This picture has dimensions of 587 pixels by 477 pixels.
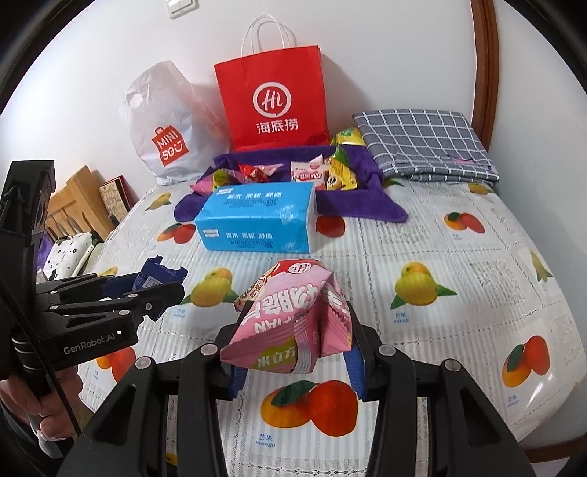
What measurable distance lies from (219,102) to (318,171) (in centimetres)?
39.4

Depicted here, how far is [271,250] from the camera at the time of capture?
0.297 meters

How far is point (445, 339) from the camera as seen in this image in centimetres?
18.0

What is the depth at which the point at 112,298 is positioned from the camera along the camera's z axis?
0.465ft

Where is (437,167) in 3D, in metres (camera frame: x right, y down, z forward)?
(0.281, -0.165, 0.372)

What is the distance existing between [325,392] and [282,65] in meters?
0.538

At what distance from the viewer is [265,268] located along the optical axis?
28.1 centimetres

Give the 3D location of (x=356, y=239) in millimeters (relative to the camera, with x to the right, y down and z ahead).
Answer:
(78, -14, 300)

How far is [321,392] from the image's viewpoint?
0.169 m

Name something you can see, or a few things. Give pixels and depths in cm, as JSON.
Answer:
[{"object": "fruit-print desk", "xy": [458, 264], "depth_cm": 24.4}, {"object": "pink snack bag", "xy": [293, 323], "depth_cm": 8.2}]

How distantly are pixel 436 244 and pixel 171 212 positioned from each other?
1.605ft

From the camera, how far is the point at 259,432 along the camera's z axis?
0.478 feet

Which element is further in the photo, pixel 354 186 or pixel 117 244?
pixel 117 244

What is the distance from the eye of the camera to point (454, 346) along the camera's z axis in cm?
17.3

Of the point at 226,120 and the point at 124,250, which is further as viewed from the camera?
the point at 226,120

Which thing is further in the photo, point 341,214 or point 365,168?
point 365,168

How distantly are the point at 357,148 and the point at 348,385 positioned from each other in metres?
0.451

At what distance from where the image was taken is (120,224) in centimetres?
43.0
